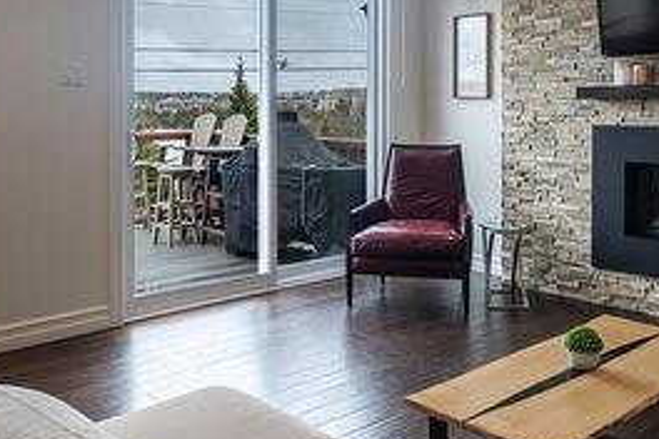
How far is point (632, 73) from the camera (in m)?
4.27
